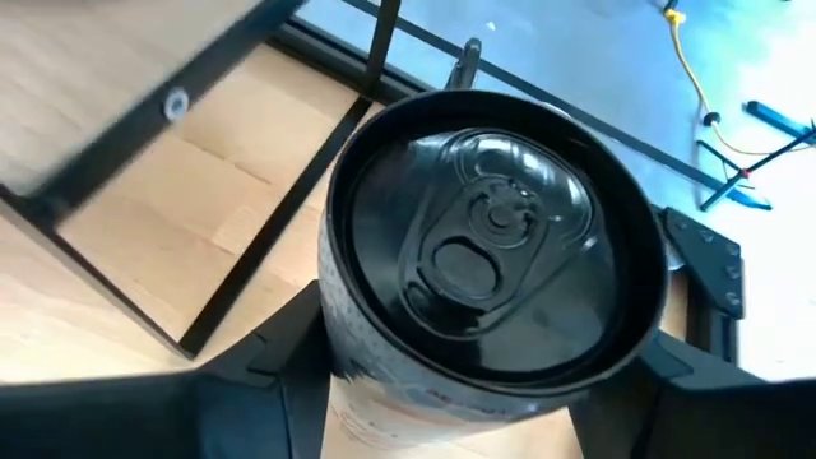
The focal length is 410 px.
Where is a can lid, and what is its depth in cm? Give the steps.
Position in the image: (482, 253)
Edges: (455, 133), (512, 380)
Size in the image = √((512 - 455)² + (380 - 133)²) = 253 px
Real size ≈ 4.6 cm
Distance from the camera = focal length · real size / size in the image = 410 · 4.6 / 253 = 7.5 cm
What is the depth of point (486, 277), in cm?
6.9
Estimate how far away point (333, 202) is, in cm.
6.9
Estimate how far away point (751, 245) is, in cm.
160.2
